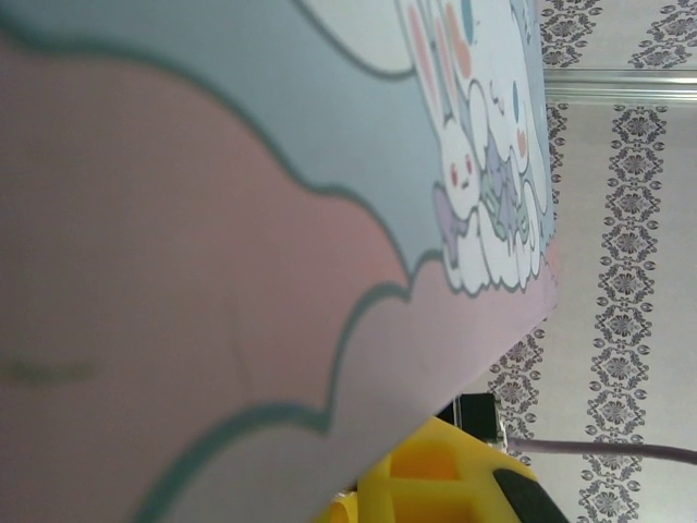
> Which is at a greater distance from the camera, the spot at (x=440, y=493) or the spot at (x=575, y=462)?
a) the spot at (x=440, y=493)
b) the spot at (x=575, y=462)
b
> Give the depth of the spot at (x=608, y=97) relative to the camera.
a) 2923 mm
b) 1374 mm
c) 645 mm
c
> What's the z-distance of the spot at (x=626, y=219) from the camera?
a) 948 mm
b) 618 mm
b
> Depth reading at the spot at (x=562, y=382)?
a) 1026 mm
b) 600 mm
b
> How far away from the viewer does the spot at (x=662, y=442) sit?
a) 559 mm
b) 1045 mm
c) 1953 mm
a
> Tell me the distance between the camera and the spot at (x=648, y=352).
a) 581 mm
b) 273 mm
a
